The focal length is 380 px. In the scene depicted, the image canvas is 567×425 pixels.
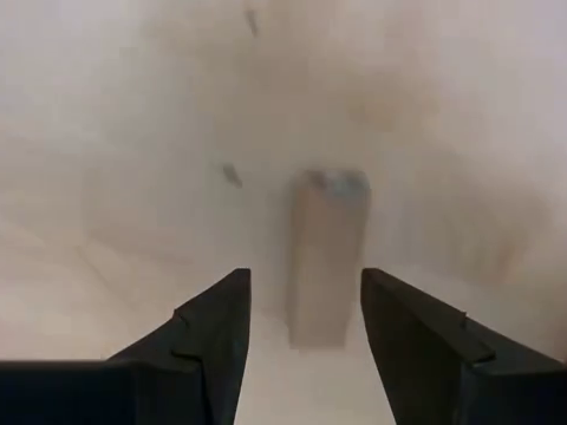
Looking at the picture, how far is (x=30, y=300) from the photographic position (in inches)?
6.51

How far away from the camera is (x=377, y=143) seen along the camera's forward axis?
137mm

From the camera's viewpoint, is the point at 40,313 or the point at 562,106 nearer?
the point at 562,106

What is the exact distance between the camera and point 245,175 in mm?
142

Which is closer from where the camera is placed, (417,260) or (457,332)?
(457,332)

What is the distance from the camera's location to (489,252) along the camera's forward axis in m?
0.160

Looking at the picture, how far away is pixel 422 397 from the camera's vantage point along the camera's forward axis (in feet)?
0.235

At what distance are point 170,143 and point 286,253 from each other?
0.206 feet

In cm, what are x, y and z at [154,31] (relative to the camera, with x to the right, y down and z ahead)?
(-4.1, -5.7, 11.9)

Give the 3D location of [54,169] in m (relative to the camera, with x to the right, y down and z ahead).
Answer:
(-0.084, -0.016, 0.138)

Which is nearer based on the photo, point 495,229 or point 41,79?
point 41,79

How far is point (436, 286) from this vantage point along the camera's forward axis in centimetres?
16.7

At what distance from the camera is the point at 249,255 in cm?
15.8

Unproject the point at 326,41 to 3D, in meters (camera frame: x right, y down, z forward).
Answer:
(0.014, -0.054, 0.122)

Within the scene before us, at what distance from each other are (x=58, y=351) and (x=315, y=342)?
0.124 metres

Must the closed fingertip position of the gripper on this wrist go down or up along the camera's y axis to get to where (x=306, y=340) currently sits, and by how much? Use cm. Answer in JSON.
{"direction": "down", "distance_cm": 4.2}

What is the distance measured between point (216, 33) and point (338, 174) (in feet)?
0.208

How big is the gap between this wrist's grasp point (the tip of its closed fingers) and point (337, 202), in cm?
4.6

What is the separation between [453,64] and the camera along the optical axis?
4.95 inches

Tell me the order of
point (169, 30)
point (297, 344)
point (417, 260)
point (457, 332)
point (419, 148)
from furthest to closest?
1. point (297, 344)
2. point (417, 260)
3. point (419, 148)
4. point (169, 30)
5. point (457, 332)

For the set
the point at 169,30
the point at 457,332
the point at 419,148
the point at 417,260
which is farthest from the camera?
the point at 417,260

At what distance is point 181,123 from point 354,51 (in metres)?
0.063

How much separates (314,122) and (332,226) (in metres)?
0.042

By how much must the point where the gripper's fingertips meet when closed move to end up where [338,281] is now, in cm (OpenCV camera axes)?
(1.6, 1.1, 5.5)

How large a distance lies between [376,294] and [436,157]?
7.1cm

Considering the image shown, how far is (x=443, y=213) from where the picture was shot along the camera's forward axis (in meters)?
0.151

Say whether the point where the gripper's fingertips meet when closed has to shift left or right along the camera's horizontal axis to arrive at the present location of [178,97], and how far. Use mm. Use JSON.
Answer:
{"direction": "left", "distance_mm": 43}
